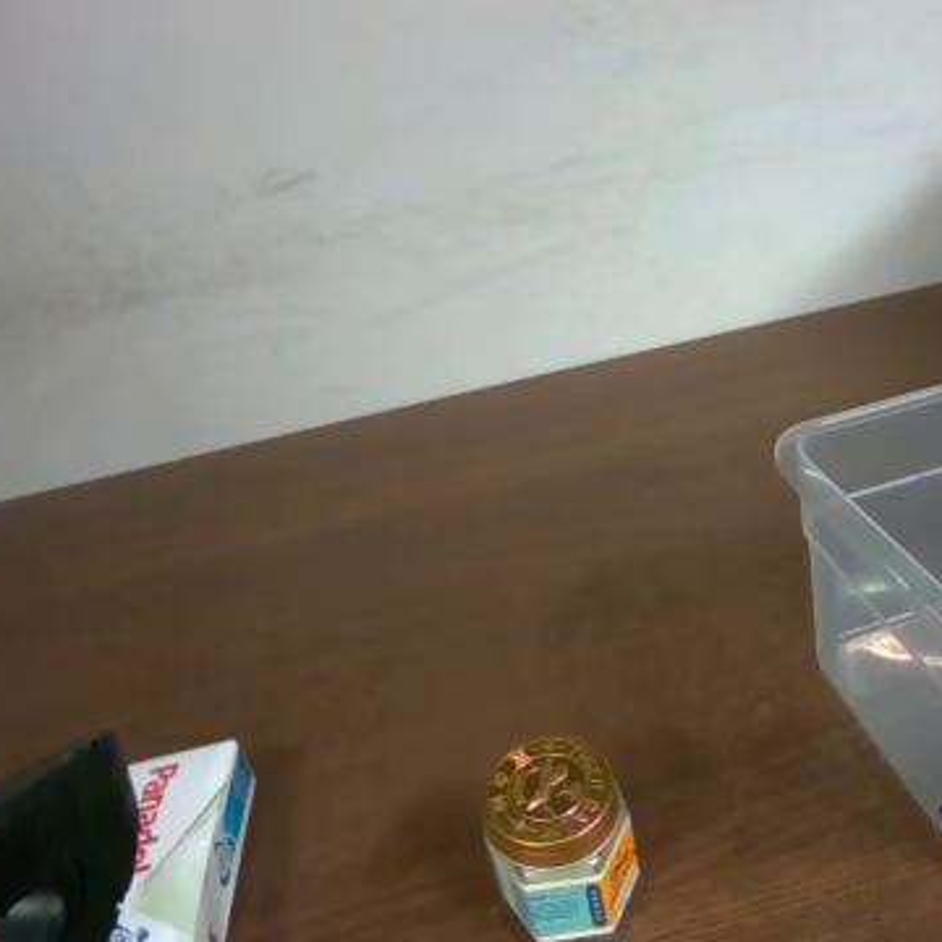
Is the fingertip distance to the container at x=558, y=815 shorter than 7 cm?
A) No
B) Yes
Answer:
A)
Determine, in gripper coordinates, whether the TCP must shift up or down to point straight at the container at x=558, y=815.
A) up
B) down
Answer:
B)
